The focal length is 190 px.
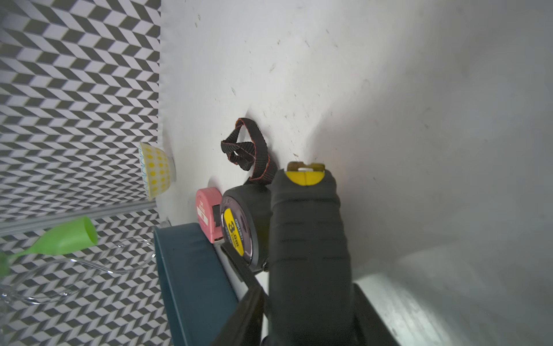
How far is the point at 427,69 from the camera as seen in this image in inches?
2.82

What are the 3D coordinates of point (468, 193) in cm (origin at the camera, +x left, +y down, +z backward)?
(-6.3, 0.5, -6.8)

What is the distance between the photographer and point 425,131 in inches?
2.94

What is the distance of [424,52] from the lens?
2.82 inches

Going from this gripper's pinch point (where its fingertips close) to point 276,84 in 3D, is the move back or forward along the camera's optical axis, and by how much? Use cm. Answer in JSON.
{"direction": "forward", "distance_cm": 4.1}

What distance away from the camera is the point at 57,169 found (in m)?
0.51

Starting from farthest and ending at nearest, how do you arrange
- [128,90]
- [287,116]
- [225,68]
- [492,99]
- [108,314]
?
[108,314]
[128,90]
[225,68]
[287,116]
[492,99]

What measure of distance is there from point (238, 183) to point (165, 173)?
28.9 cm

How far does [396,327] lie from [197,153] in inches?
11.29

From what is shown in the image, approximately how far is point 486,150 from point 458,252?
3.6 cm

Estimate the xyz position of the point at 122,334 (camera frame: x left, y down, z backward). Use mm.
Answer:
(513, 448, -600)

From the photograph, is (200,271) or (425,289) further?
(200,271)

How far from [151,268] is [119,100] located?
54.6cm

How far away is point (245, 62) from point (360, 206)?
14.0cm

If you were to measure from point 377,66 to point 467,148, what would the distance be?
46 millimetres

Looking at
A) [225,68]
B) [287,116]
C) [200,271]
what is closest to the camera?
[287,116]

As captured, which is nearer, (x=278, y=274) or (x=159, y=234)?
(x=278, y=274)

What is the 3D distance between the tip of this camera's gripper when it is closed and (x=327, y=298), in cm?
3.6

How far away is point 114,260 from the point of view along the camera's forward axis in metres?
0.66

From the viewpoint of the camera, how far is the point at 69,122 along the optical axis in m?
0.43

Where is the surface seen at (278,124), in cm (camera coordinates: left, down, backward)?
(0.6, -3.6, -14.0)

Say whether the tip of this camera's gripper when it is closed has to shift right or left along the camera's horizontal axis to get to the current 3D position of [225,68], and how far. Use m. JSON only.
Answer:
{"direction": "left", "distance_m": 0.065}

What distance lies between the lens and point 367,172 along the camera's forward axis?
94mm

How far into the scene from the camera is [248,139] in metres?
0.17

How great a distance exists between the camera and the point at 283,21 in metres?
0.12

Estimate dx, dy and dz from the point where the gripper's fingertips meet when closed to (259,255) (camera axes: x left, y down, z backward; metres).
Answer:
(0.022, -0.007, -0.024)
